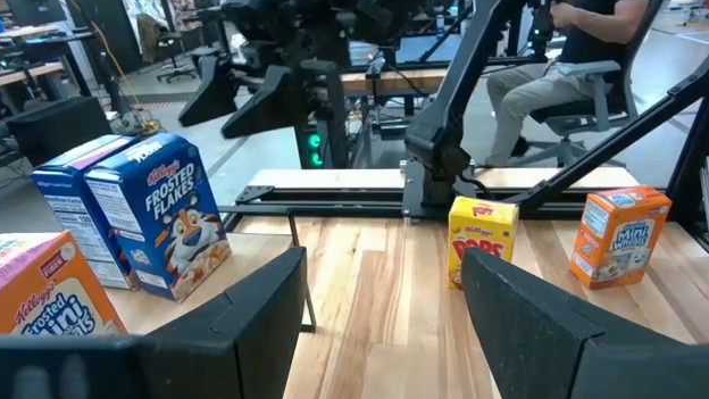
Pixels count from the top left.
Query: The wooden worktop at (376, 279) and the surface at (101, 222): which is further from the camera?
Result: The wooden worktop at (376, 279) is more distant.
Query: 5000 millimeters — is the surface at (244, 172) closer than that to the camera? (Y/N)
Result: Y
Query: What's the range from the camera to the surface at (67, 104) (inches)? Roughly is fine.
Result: Maybe 116 inches.
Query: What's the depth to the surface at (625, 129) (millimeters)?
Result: Around 516 millimeters.
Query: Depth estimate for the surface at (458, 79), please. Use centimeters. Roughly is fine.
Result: It's about 55 centimeters away.
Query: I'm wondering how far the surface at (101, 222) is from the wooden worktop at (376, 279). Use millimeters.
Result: Straight line: 343 millimeters.
